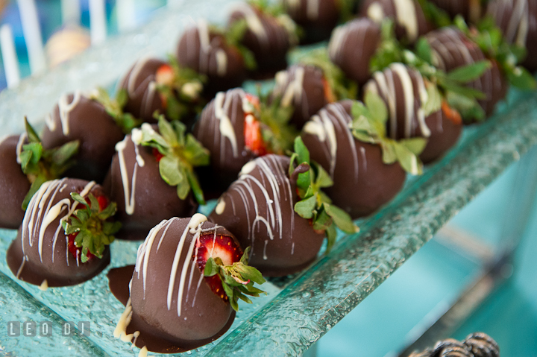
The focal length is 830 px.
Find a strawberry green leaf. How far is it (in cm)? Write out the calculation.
Location: (90, 226)
Edges: (79, 194), (98, 257)
Apparent size = sqrt((98 - 79)^2 + (257 - 194)^2) = 66 px
Real size: about 2.4 cm
Depth = focal length * real size / apparent size = 830 * 2.4 / 66 = 30.2 cm
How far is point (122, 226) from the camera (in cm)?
32.6
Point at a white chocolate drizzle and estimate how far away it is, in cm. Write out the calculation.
Location: (177, 257)
Edges: (168, 309), (195, 214)
Apparent size = sqrt((195 - 168)^2 + (309 - 214)^2) = 99 px
Real size: about 3.5 cm
Depth = focal length * real size / apparent size = 830 * 3.5 / 99 = 29.3 cm
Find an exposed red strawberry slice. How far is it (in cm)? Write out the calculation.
Location: (215, 252)
Edges: (217, 235), (221, 299)
Apparent size = sqrt((221 - 217)^2 + (299 - 235)^2) = 64 px
Real size: about 2.2 cm
Depth = focal length * real size / apparent size = 830 * 2.2 / 64 = 28.5 cm
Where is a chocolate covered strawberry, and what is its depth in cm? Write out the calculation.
Location: (185, 285)
Edges: (137, 345), (228, 232)
Apparent size = sqrt((228 - 137)^2 + (345 - 232)^2) = 145 px
Real size: about 5.0 cm
Depth = focal length * real size / apparent size = 830 * 5.0 / 145 = 28.6 cm
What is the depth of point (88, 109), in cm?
33.7
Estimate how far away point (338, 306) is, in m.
0.306
